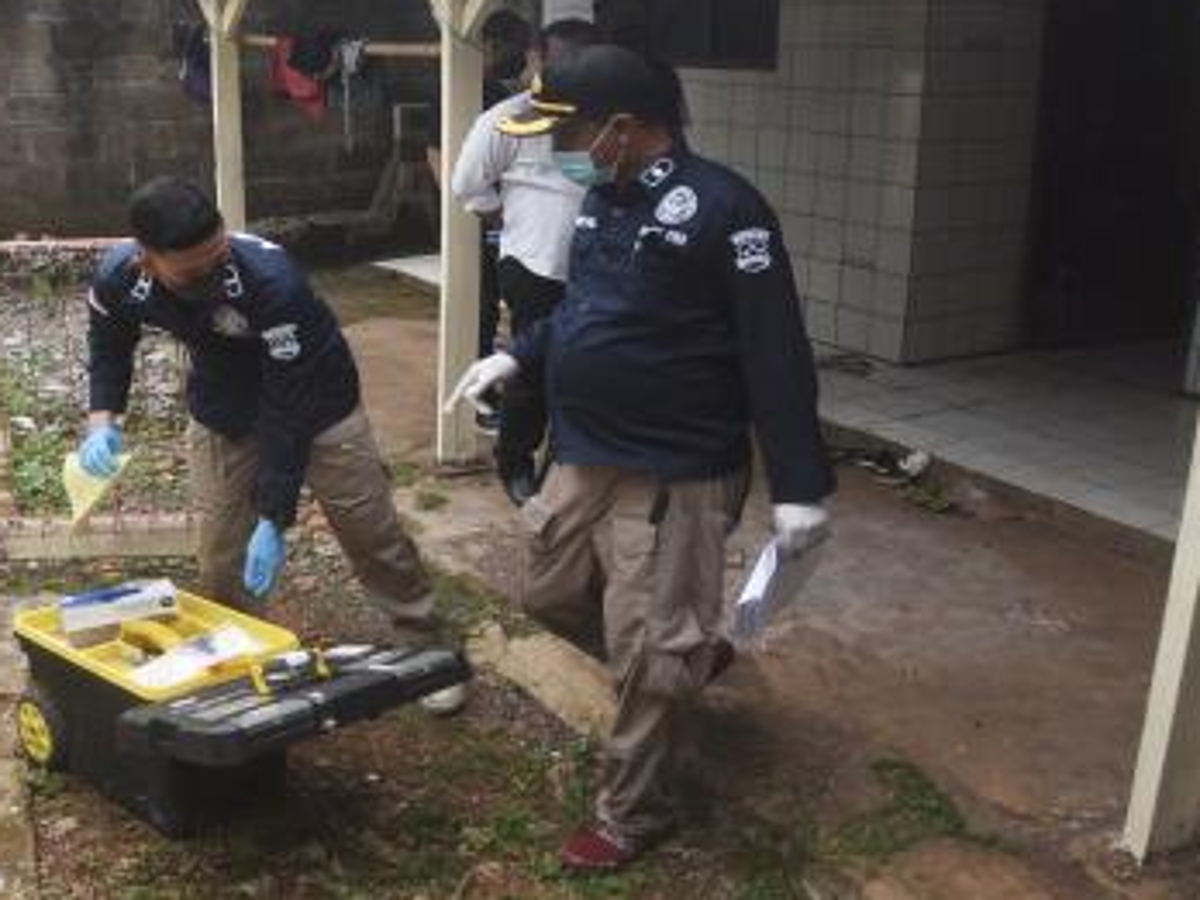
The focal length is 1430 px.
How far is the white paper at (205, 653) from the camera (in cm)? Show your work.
Edges: (135, 681), (251, 635)
Real size ≈ 28.7 cm
Size in the image = √((251 − 135)² + (681 − 635)²) = 125 px
Distance = focal length × real size ÷ size in the image = 1430 × 28.7 ÷ 125 = 328.3 cm
